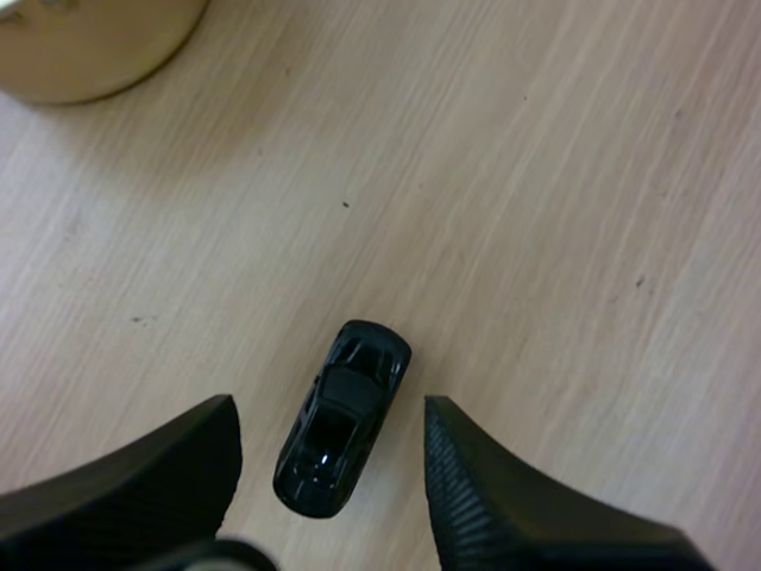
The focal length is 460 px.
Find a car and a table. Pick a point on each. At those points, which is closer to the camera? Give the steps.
Car: at (343, 422), depth ≈ 14.9 cm
Table: at (571, 179), depth ≈ 17.1 cm
Comparison: 14.9 < 17.1
Closer to the camera: car
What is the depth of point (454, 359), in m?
0.168
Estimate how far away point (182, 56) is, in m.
0.194
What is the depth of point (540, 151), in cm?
17.3
